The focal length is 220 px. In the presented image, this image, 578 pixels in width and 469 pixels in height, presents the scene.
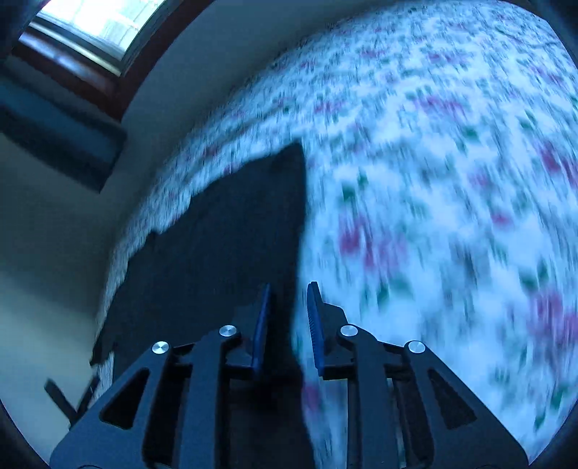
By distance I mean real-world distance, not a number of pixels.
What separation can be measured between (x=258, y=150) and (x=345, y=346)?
0.771ft

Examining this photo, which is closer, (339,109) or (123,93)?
(339,109)

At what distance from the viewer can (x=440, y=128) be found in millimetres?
117

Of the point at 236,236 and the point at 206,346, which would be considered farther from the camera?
the point at 236,236

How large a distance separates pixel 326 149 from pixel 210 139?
312 mm

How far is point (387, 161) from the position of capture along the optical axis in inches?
5.34

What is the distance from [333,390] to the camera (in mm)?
94

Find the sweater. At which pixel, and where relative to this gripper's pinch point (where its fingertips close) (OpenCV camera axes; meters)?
(234, 235), offset (-0.048, -0.035, 0.063)

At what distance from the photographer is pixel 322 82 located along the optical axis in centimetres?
24.1

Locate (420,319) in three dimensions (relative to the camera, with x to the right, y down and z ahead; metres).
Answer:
(0.065, 0.042, 0.088)

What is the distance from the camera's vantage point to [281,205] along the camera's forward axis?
6.85 inches

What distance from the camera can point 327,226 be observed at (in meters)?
0.147

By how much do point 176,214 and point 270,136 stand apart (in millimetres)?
212

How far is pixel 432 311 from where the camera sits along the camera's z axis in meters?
0.086

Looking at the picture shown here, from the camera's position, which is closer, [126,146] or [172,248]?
[172,248]

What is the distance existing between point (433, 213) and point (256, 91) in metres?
0.405

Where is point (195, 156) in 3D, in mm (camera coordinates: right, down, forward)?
(-191, -160, 412)

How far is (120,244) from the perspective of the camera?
2.109 feet
